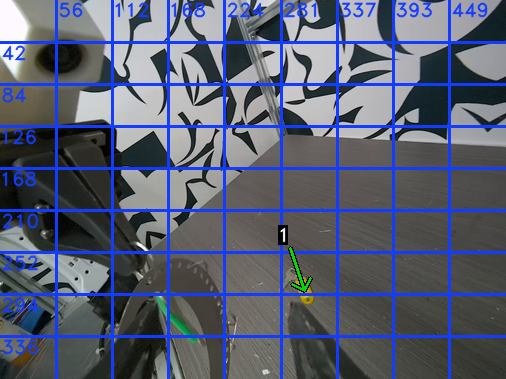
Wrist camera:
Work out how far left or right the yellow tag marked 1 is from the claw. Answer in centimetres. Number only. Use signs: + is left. -14.5
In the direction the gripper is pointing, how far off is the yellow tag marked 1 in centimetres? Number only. 20.1
